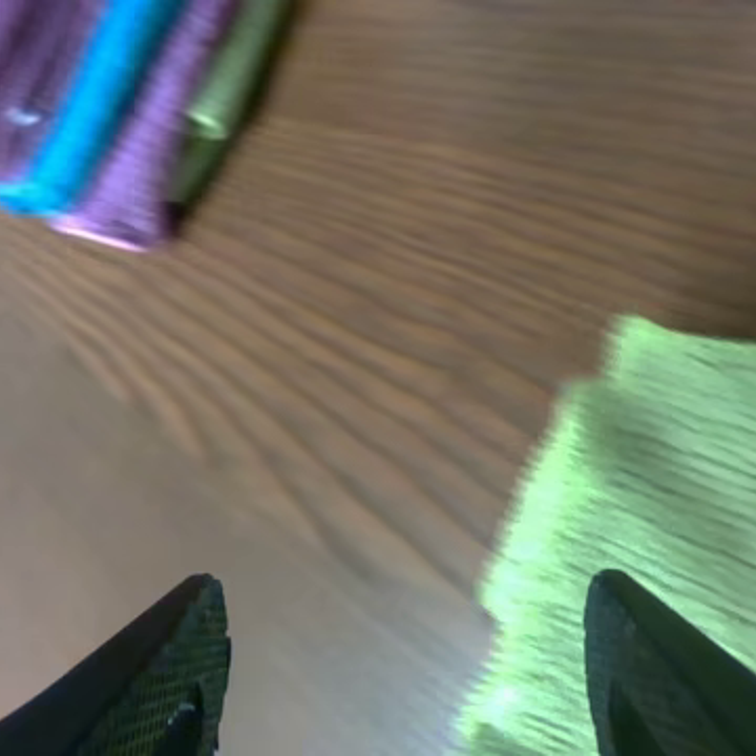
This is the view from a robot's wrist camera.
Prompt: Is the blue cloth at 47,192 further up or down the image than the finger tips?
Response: up

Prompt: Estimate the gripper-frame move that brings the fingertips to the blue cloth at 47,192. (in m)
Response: left by 0.141 / up by 0.025 / forward by 0.203

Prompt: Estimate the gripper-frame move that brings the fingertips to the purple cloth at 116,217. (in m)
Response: left by 0.118 / up by 0.014 / forward by 0.211

